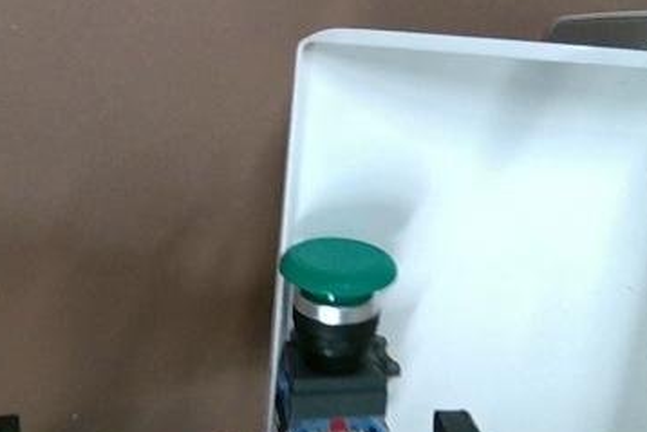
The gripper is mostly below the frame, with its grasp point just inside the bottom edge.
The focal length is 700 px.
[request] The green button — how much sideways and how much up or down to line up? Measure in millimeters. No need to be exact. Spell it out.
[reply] Thirty-two millimetres right and twenty-two millimetres up
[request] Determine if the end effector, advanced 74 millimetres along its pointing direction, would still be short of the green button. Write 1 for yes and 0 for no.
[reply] 0
